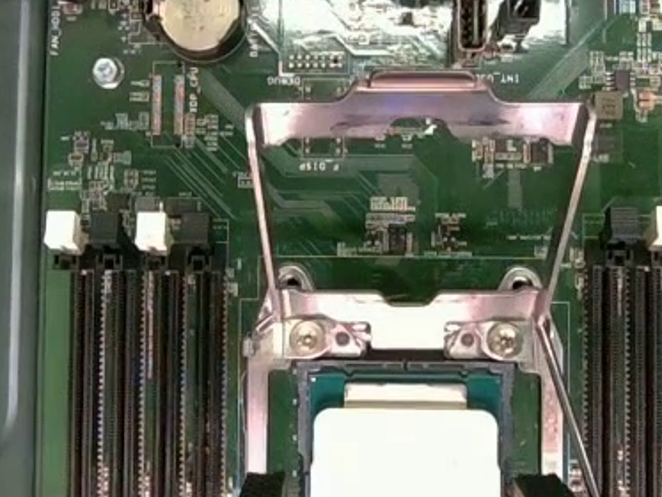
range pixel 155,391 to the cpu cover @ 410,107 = 0.09 m
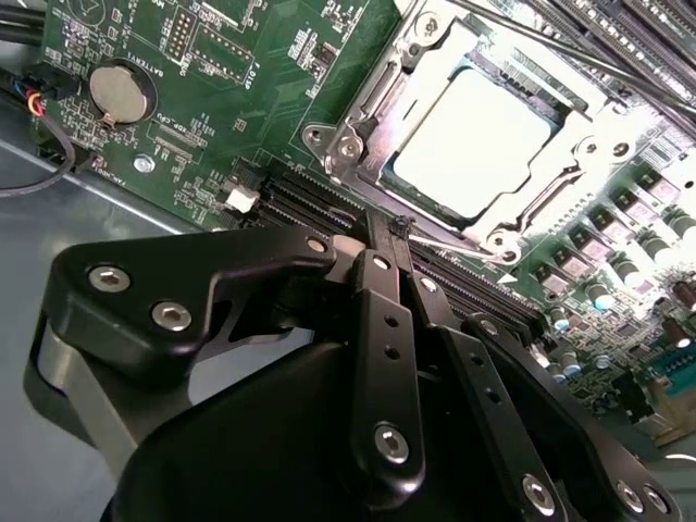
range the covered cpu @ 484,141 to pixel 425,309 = 0.07 m
